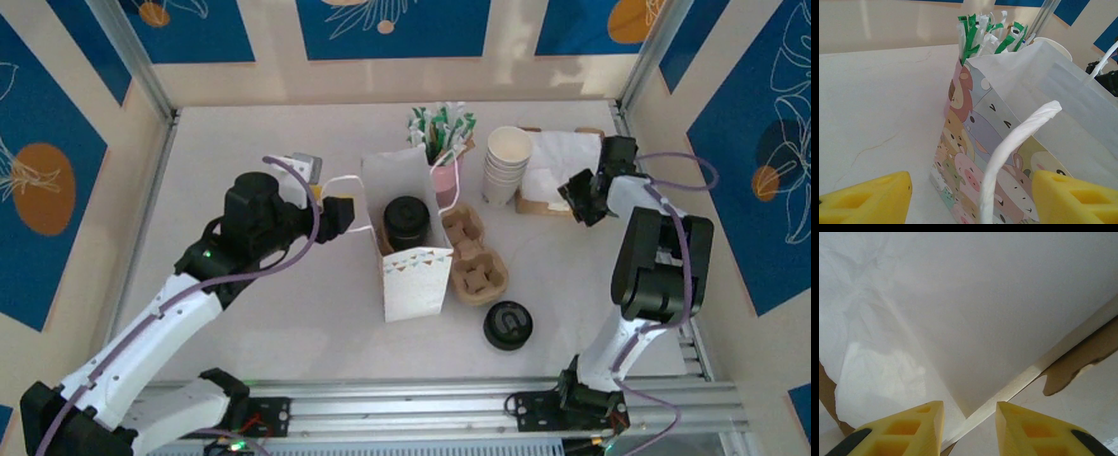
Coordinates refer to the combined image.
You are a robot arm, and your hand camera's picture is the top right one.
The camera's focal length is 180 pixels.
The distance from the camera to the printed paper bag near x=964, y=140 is 0.18 m.
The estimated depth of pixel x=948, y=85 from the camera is 0.50 m.
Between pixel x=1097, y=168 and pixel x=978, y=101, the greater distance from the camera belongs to pixel x=1097, y=168.
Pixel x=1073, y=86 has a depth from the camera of 0.19 m.
